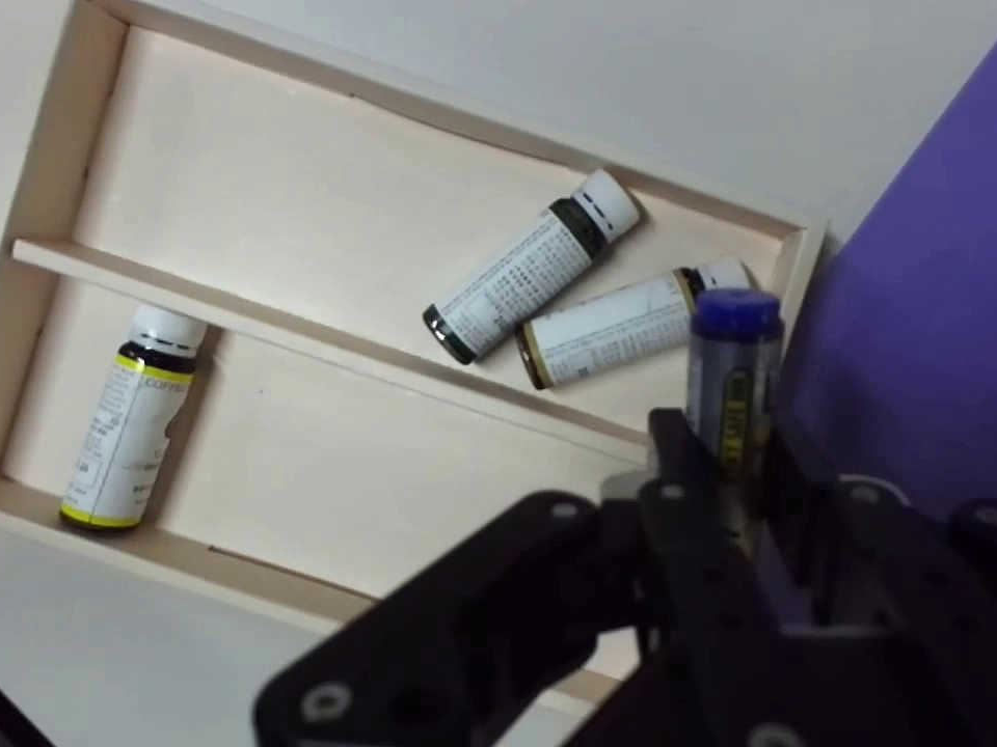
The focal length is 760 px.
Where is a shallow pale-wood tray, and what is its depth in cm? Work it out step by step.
Location: (210, 172)
Endpoints: (237, 601), (415, 81)
Apparent span = √((415 - 237)² + (601 - 81)²) = 550 px
Actual span ≈ 18.2 cm
Depth = focal length × actual span / apparent span = 760 × 18.2 / 550 = 25.1 cm
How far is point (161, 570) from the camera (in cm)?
25.6
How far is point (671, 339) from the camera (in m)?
0.253
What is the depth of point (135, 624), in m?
0.277
